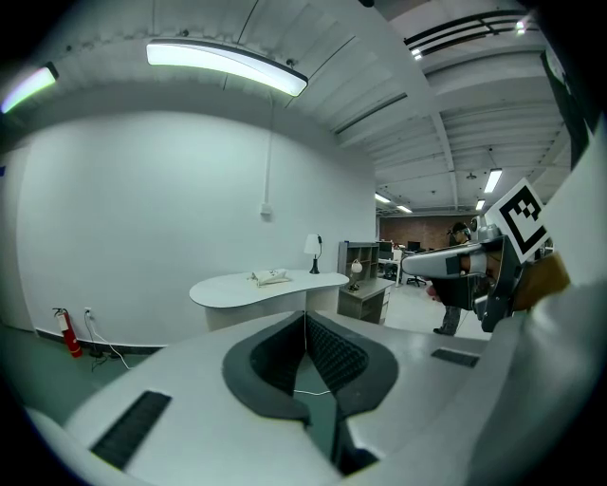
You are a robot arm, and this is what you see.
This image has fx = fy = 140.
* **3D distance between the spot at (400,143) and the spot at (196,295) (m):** 3.06
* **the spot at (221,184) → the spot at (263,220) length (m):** 0.48
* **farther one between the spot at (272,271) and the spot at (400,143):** spot at (400,143)
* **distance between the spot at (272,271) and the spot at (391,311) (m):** 2.47
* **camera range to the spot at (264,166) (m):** 1.23
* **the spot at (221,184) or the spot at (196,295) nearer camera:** spot at (196,295)
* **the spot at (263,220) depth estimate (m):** 1.27
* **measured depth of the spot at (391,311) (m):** 2.28
